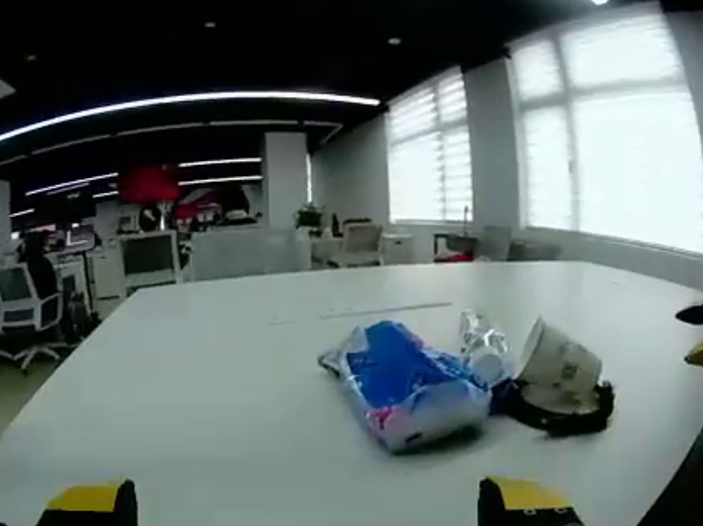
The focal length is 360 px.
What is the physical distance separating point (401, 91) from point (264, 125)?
239.7 cm

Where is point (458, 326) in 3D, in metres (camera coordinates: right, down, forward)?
(0.181, 0.103, 0.577)

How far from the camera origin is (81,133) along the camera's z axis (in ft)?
13.088

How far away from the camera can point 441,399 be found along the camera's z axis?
25.2 cm

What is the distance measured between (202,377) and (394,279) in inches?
28.26

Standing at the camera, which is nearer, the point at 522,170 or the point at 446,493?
the point at 446,493

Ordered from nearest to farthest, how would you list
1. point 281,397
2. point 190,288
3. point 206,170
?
point 281,397 < point 190,288 < point 206,170

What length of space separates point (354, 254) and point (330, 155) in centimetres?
381.5

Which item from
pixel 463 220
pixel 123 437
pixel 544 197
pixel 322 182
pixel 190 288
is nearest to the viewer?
pixel 123 437

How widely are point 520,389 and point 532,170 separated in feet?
9.836

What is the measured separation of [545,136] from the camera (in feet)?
8.455

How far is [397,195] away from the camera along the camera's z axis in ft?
16.253

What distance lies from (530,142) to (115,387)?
3.286 meters

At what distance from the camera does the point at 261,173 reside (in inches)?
238.12

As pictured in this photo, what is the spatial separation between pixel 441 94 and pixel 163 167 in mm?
3142

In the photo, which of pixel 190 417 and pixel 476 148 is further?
pixel 476 148

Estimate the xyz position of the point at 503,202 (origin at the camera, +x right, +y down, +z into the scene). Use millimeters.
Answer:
(1421, -600, 3106)

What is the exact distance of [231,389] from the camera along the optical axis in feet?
1.177

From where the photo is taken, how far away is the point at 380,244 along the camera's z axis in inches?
144.83

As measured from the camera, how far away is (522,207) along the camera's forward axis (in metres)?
2.910

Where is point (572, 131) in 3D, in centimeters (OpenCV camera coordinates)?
(176.2, -110.6, 231.2)

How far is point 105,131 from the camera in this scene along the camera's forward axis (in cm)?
426.9

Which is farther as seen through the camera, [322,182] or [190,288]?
[322,182]
